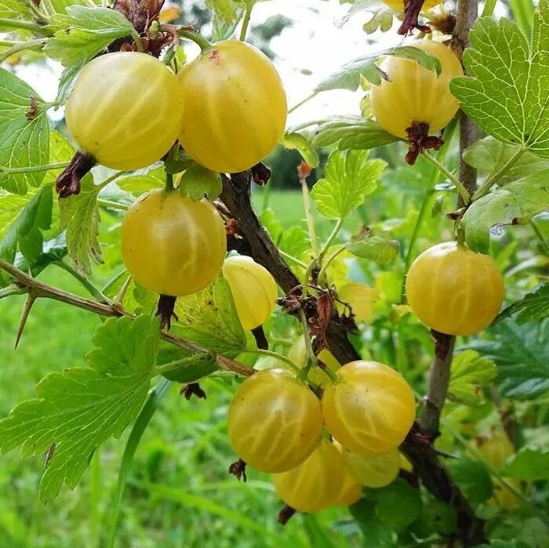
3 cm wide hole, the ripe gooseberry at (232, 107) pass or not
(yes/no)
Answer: yes
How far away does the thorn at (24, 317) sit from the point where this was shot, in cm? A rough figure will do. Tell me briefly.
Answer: In this image, the depth of the thorn at (24, 317) is roughly 18 cm.
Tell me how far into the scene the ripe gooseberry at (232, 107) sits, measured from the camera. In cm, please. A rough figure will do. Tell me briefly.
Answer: The distance between the lens and the ripe gooseberry at (232, 107) is 16 cm.
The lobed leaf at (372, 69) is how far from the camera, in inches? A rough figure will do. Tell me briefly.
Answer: The distance between the lens and the lobed leaf at (372, 69) is 7 in.
